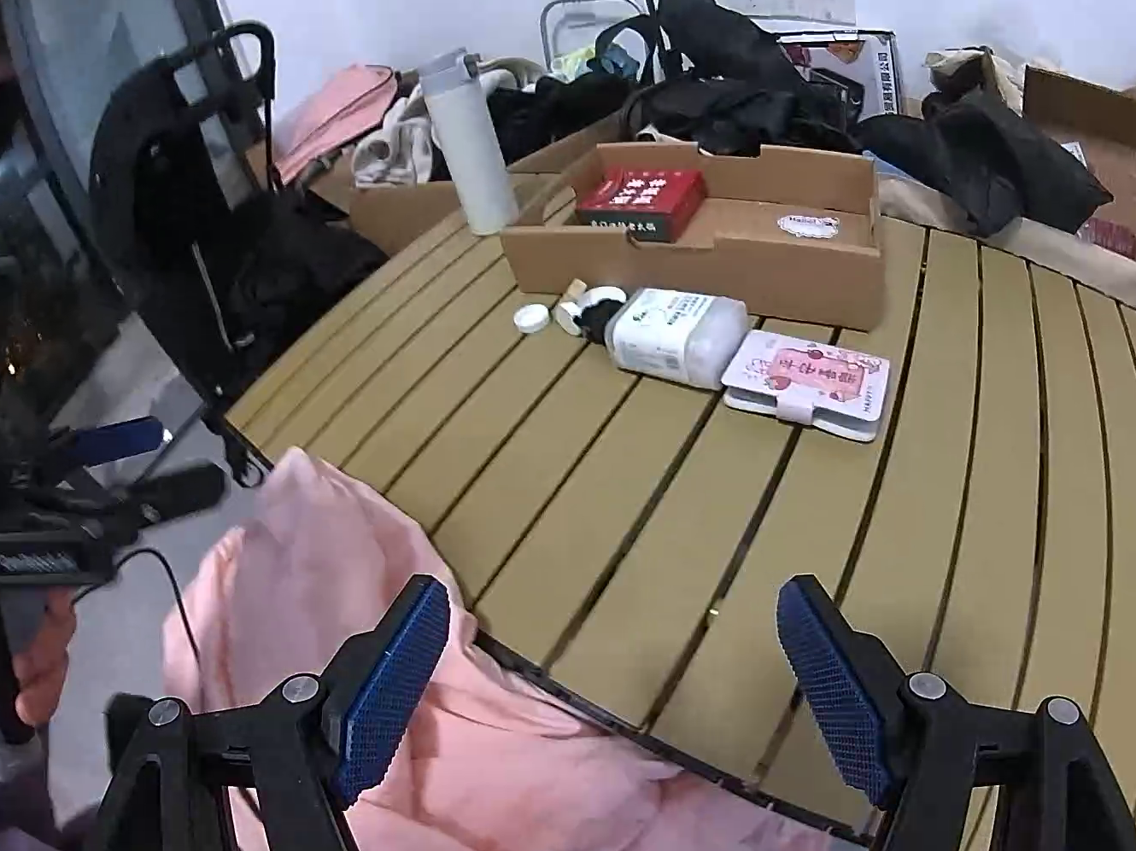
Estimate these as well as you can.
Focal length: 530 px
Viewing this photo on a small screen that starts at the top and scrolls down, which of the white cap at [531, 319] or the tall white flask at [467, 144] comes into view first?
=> the tall white flask
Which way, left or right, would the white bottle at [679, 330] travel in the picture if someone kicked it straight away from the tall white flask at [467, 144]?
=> right
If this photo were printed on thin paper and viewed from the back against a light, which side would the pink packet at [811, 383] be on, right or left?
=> left
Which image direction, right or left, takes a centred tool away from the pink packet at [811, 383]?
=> left
